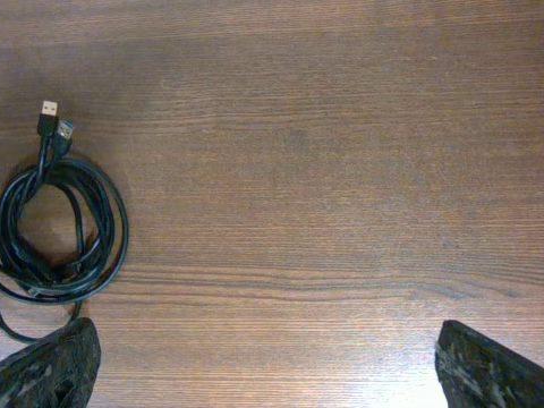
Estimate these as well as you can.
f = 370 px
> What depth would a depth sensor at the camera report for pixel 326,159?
0.365 metres.
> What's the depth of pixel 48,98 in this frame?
0.385 metres.
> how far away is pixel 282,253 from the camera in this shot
0.354 metres.
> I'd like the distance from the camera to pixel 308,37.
0.384 metres.
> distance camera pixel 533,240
0.347 metres.
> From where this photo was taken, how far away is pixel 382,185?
0.360 metres.
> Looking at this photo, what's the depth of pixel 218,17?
0.391 metres.
